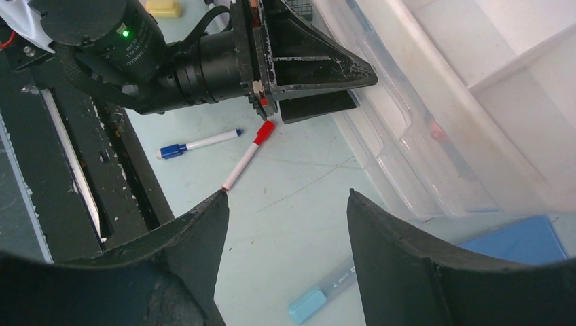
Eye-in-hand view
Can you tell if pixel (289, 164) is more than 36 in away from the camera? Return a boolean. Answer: false
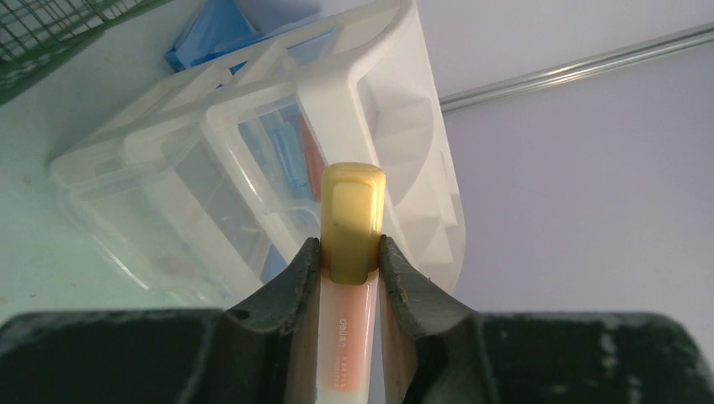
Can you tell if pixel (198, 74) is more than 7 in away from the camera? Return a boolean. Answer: true
